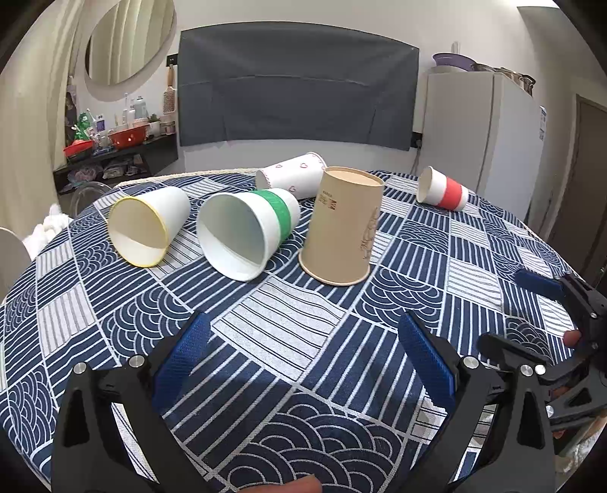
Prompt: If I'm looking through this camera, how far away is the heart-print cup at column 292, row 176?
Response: 30.6 centimetres from the camera.

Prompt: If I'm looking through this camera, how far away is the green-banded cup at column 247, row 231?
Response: 21.9 centimetres from the camera.

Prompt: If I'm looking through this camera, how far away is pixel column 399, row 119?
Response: 96.8 centimetres from the camera.

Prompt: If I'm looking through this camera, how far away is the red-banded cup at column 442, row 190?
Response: 35.2 centimetres from the camera.

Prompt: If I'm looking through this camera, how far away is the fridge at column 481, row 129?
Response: 61.8 centimetres from the camera.

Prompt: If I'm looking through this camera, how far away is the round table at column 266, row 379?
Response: 12.1 centimetres from the camera.

